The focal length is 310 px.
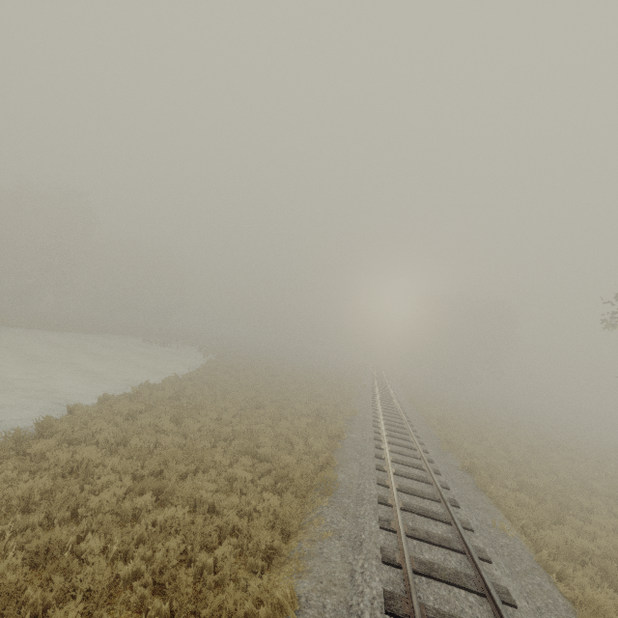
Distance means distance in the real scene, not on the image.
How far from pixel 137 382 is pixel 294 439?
40.1 feet

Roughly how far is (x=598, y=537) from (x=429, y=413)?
1576 centimetres

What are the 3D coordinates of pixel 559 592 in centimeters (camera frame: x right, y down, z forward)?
(553, 626, 682)

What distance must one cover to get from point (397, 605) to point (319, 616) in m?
1.35

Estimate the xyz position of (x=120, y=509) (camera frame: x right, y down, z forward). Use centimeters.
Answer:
(-424, 450, 695)

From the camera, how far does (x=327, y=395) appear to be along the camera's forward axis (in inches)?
992

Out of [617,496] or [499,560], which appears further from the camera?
[617,496]

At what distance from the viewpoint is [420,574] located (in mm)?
6121

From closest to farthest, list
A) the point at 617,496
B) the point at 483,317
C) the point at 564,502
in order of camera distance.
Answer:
the point at 564,502
the point at 617,496
the point at 483,317

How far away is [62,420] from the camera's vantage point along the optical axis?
422 inches

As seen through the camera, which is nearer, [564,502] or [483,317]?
[564,502]

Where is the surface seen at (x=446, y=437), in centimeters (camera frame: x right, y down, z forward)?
(800, 750, 1797)

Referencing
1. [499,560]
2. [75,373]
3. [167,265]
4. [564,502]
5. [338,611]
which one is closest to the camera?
[338,611]

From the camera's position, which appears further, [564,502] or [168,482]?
[564,502]

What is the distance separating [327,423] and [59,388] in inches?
555

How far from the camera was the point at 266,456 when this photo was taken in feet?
37.4

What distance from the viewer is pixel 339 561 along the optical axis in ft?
20.6

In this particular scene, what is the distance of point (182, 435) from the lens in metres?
12.1

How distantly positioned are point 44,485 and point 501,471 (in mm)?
16358
